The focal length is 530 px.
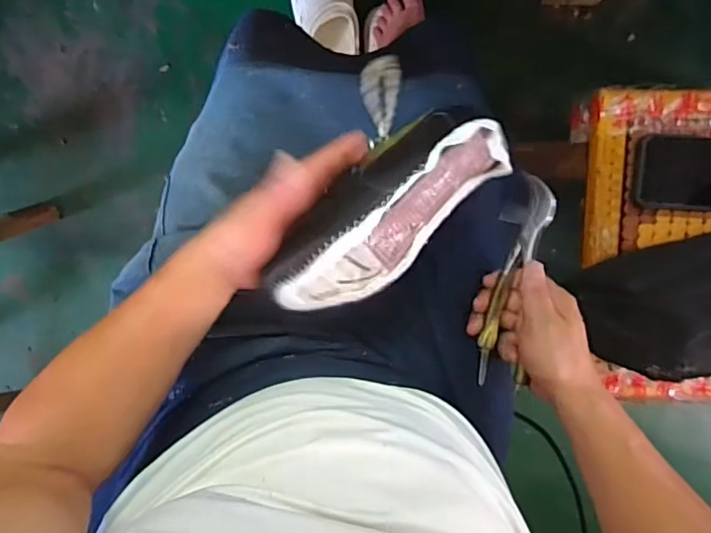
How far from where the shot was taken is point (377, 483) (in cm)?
33.5

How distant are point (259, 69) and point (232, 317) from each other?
257 mm

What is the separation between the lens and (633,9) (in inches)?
41.18

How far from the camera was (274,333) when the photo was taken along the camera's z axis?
0.489 meters

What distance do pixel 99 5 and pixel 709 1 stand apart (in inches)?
46.00

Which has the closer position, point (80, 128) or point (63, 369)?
point (63, 369)

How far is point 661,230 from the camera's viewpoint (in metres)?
0.625

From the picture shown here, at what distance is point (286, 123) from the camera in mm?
537

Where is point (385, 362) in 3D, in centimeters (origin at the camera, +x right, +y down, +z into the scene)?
(2.7, 8.9, 49.8)

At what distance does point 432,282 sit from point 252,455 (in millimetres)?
241

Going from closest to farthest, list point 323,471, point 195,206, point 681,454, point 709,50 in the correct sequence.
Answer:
point 323,471 → point 195,206 → point 709,50 → point 681,454

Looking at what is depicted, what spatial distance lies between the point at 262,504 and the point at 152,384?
153mm

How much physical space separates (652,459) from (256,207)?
35.9 cm

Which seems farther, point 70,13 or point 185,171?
point 70,13

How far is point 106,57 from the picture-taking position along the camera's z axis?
99.1 centimetres

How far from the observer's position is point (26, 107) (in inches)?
38.80

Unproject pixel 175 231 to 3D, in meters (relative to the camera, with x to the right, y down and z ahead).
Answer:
(-0.179, -0.034, 0.514)

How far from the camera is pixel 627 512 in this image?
1.438 ft

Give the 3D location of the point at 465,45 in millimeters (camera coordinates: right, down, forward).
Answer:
(217, -440, 1084)

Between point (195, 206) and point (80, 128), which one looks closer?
point (195, 206)

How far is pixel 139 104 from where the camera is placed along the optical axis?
0.993 m

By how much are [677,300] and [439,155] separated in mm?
329

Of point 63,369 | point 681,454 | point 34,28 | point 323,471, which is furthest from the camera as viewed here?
point 681,454
